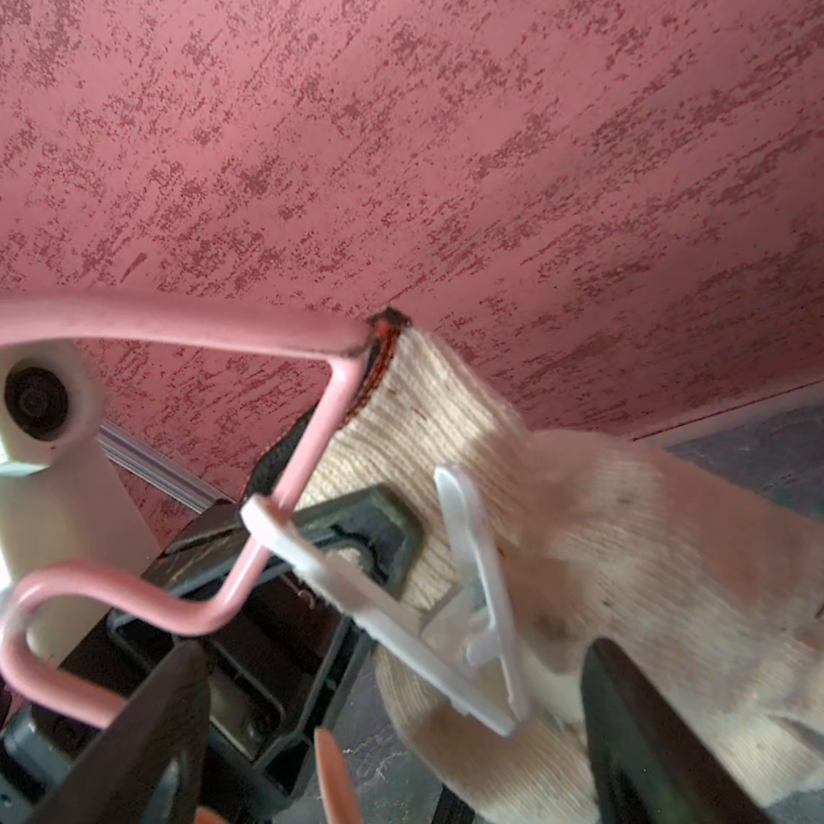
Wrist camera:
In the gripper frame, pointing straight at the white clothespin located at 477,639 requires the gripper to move down.
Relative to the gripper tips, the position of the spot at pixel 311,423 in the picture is higher.
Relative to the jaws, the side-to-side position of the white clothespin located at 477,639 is 2.0 centimetres right.
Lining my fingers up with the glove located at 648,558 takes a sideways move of 5.7 centimetres right.
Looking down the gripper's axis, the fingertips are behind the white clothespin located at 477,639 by 3.0 centimetres.
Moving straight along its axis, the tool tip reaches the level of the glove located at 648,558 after 3.3 centimetres.
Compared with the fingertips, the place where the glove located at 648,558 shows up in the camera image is higher.
